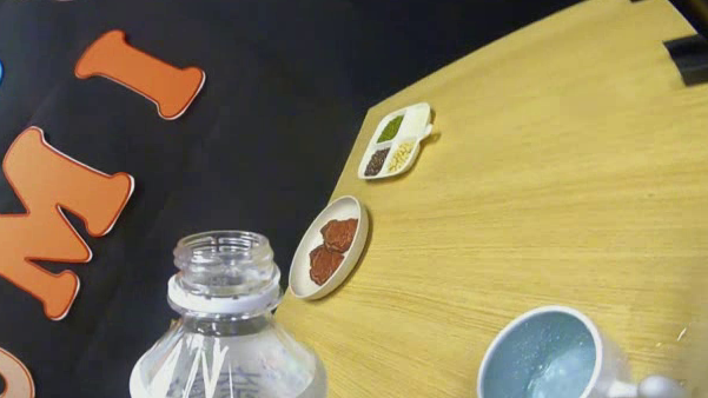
Would you say point (45, 397) lies more than 30 cm from where the camera is? Return a boolean.
=> true
Estimate the distance between the camera and point (408, 10).
=> 95.7 cm or so.
How much is the distance from the black cloth wall at (220, 50) to point (325, 332)?
=> It comes to 73.7 cm.
Can you tell how far the black cloth wall at (220, 50) is from the camera?
=> Estimated at 81.1 cm.
Estimate how far from the lens point (313, 336) is.
=> Depth: 50.5 cm.
